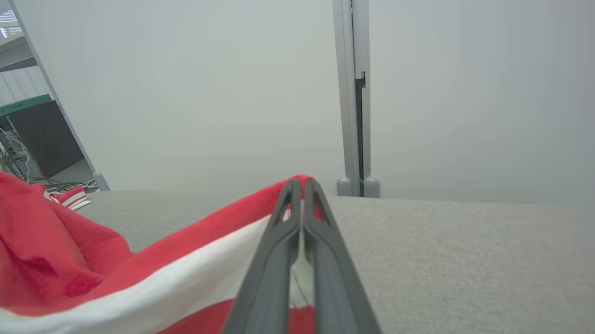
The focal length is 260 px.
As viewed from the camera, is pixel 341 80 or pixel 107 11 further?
pixel 107 11

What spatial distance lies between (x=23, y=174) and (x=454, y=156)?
2.425 m

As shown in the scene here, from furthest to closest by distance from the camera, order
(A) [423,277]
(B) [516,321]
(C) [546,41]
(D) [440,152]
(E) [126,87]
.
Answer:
(E) [126,87], (D) [440,152], (C) [546,41], (A) [423,277], (B) [516,321]

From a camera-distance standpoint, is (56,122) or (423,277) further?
(56,122)

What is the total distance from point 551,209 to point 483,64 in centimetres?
30.1

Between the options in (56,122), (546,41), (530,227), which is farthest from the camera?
(56,122)

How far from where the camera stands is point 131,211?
432mm

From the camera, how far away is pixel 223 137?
731mm

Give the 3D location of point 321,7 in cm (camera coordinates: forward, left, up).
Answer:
(51.4, -4.7, 31.7)

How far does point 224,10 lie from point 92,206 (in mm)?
483

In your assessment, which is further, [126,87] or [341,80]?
[126,87]

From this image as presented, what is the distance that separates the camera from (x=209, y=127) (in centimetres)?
73.0

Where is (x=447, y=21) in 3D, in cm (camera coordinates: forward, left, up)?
(45.9, -27.3, 26.6)

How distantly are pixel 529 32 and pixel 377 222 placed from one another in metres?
0.443

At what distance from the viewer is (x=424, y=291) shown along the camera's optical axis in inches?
8.46

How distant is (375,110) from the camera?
57.3cm

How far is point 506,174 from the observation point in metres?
0.538

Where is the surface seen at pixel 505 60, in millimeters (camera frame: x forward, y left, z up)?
(454, -381, 197)

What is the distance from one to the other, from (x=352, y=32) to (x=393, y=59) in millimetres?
98

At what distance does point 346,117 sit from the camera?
1.960 ft

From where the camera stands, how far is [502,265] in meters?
0.228

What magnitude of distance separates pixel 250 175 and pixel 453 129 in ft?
1.738

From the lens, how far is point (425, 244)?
0.268 meters
